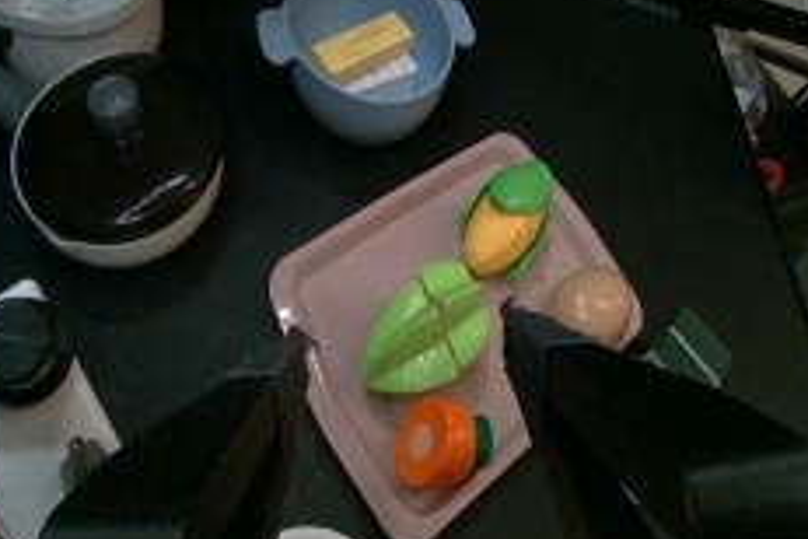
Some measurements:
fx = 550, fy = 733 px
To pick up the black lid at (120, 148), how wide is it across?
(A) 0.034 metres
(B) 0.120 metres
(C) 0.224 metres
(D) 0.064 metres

B

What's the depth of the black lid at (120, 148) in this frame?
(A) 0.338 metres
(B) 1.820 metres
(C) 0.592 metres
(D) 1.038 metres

A

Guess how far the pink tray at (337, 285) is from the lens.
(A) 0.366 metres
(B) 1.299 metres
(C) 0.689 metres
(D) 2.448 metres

A

